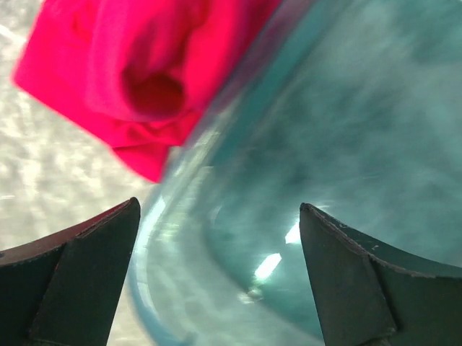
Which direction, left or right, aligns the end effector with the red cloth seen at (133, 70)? left
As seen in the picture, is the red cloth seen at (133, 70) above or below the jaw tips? above
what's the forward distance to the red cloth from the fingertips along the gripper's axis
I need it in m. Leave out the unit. 0.061
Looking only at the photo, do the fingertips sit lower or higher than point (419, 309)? higher
